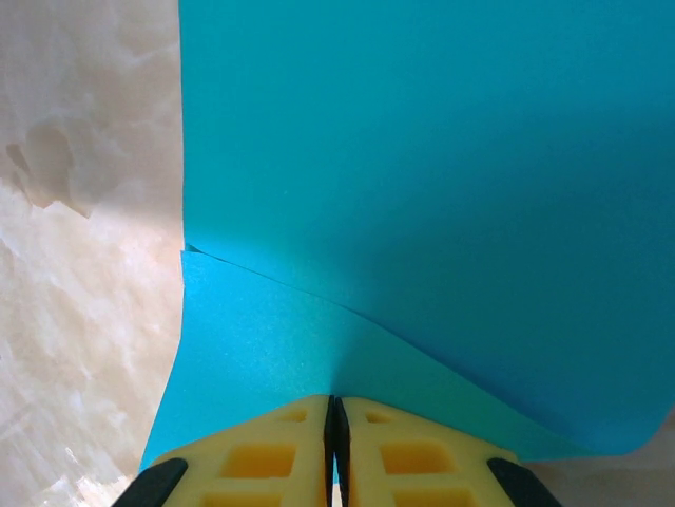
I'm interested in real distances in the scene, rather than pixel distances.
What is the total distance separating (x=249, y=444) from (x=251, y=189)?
50 millimetres

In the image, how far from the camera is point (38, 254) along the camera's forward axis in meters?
0.15

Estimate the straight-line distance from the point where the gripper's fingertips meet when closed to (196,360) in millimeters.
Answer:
47

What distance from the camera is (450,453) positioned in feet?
0.22

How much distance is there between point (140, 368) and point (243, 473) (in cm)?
8.0

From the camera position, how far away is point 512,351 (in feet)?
0.23

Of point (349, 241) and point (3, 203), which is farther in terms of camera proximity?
point (3, 203)

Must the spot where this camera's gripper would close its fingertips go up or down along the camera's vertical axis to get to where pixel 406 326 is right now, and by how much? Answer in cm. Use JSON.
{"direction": "up", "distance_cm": 2.2}

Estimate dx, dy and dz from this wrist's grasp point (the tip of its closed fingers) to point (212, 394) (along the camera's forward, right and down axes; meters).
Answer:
(0.023, -0.036, 0.003)

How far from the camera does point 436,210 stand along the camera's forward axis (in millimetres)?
69

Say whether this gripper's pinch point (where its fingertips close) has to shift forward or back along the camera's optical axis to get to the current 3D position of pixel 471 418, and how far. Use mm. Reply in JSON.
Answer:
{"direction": "back", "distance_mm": 18}

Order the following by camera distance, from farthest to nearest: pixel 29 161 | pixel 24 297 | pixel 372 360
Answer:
pixel 24 297
pixel 29 161
pixel 372 360

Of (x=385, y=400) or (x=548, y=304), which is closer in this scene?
(x=548, y=304)

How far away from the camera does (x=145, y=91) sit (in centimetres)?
9.7

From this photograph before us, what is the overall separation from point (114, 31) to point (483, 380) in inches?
4.36

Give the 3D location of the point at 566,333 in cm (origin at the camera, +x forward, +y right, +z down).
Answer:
(6.3, 3.5, 1.2)

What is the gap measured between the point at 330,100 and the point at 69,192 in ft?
0.32

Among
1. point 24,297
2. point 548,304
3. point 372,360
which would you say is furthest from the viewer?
point 24,297

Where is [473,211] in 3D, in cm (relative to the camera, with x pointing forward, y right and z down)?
(6.6, 2.2, -0.7)

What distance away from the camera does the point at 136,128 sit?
0.10 m

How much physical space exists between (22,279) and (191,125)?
0.12 meters

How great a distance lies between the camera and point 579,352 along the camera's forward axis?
0.06 meters

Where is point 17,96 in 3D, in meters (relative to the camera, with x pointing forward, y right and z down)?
(0.127, -0.099, -0.050)

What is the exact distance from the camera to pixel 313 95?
0.245ft

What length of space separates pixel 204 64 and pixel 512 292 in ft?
0.24

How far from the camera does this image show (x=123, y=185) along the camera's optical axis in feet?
0.36
